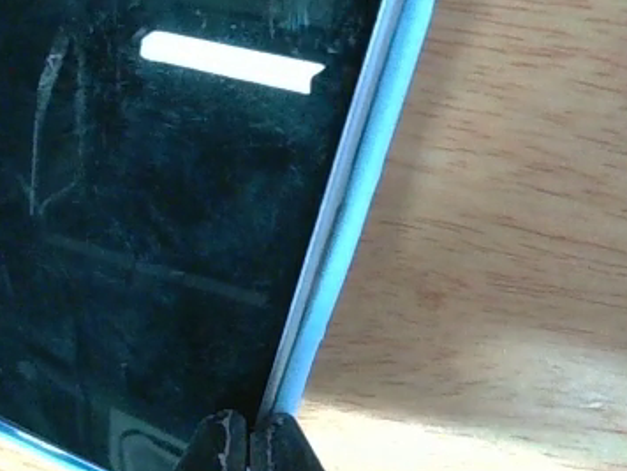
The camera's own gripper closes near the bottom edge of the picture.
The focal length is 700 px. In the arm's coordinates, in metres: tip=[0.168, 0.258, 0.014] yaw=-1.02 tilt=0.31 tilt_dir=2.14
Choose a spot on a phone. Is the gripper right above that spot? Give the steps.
Phone: pixel (101, 27)
Spot straight below the gripper: (247, 448)
Error right in the picture ≈ -0.017 m
Error up in the picture ≈ 0.057 m
Picture right, in the arm's axes = (cos(yaw), sin(yaw)) = (cos(-1.02), sin(-1.02)) = (0.523, -0.852)
Picture up, in the arm's axes = (-sin(yaw), cos(yaw)) = (0.852, 0.523)
Move = error right * picture right + error up * picture up = -0.017 * (0.523, -0.852) + 0.057 * (0.852, 0.523) = (0.040, 0.044) m
Target = tip + move = (0.168, 0.258) + (0.040, 0.044) = (0.208, 0.302) m
Distance to move = sqrt(0.040^2 + 0.044^2) = 0.059 m
Lined up (within 0.02 m)? 0.059 >= 0.02, so no
